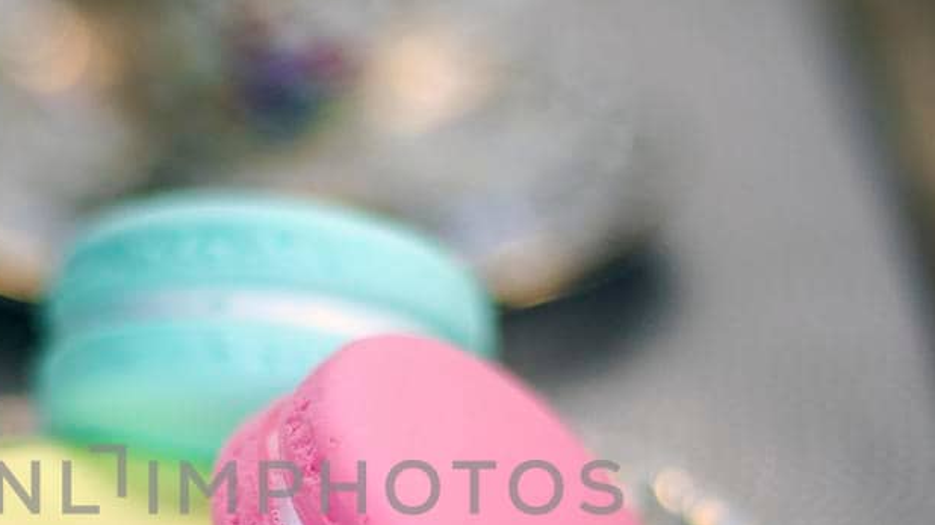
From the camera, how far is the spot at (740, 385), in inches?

about 18.5 in

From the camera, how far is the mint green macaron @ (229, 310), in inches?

about 15.0 in

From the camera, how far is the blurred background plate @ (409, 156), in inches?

about 20.2 in

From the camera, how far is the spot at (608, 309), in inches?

about 19.2 in

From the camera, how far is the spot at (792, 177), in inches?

about 21.1 in

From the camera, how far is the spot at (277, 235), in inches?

about 15.1 in

